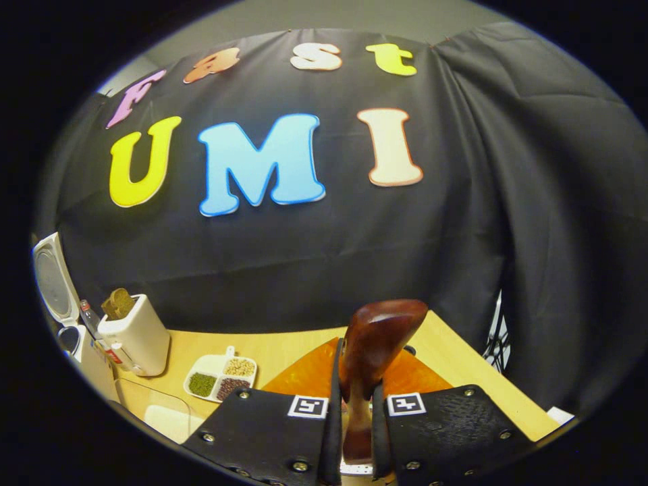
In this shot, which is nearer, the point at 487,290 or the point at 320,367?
the point at 320,367

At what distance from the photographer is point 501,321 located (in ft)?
1.811

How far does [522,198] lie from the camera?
0.410m

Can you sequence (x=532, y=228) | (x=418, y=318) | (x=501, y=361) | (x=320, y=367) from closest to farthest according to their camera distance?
(x=418, y=318) → (x=320, y=367) → (x=532, y=228) → (x=501, y=361)

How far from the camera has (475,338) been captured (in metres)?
0.567

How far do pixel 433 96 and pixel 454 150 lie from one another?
0.878ft

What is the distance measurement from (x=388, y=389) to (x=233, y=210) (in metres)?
0.585

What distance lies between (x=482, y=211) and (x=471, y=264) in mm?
191

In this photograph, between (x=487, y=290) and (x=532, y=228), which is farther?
(x=487, y=290)

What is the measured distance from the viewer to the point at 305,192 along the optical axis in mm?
574

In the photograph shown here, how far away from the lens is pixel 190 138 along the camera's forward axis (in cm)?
49.5

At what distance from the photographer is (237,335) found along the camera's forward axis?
1.672ft

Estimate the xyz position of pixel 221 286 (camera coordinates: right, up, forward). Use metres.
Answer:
(-0.306, -0.140, 0.582)

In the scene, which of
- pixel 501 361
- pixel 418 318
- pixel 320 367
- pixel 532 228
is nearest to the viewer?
pixel 418 318

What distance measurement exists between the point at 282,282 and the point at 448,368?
18.88 inches

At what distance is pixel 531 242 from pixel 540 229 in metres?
0.051

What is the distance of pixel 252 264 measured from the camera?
58.5 centimetres

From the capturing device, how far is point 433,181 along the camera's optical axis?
57.8 centimetres

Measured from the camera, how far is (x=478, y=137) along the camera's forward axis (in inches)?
19.81

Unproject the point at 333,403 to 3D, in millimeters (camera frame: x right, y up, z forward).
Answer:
(1, -73, 65)

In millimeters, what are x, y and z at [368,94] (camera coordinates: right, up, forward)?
(119, 549, 543)

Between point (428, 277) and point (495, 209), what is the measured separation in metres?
0.324

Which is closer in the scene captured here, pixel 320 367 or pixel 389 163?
pixel 320 367
